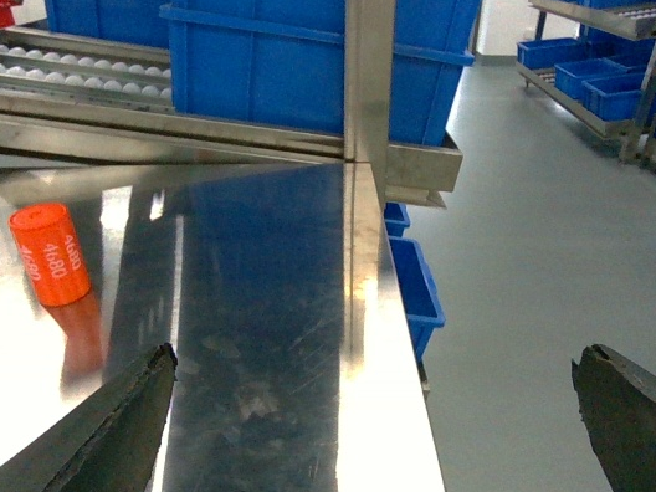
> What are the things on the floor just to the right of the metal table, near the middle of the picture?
They are blue plastic bins.
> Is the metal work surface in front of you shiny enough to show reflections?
Yes, it is.
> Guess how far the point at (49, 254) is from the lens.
0.423 metres
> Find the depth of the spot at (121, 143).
0.758 metres
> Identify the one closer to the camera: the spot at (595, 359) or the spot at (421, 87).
the spot at (595, 359)
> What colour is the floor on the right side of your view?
The floor is grey.
